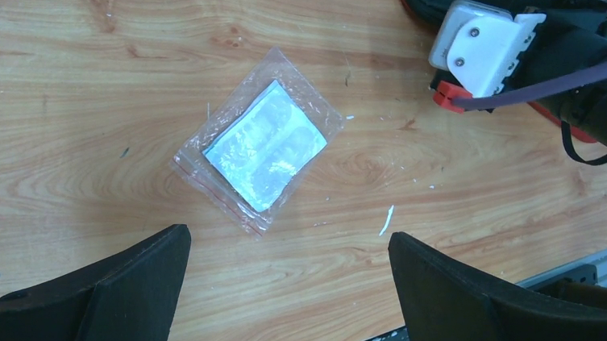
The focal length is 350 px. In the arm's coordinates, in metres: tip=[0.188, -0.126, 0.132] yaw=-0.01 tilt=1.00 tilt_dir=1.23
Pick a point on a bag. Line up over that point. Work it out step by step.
Bag: pixel (263, 144)
Spot straight below the gripper: (212, 224)
Error right in the picture ~ 0.038 m
Error up in the picture ~ 0.062 m
Picture right, in the arm's axes = (cos(yaw), sin(yaw)) = (cos(-0.01), sin(-0.01)) = (1.000, -0.010)
Picture up, in the arm's axes = (-sin(yaw), cos(yaw)) = (0.010, 1.000)
Move = error right * picture right + error up * picture up = 0.038 * (1.000, -0.010) + 0.062 * (0.010, 1.000) = (0.039, 0.062) m
Target = tip + move = (0.188, -0.126) + (0.039, 0.062) = (0.227, -0.064) m
Distance to move = sqrt(0.039**2 + 0.062**2) = 0.073 m
Lined up to begin with (within 0.02 m)? 0.073 >= 0.02, so no
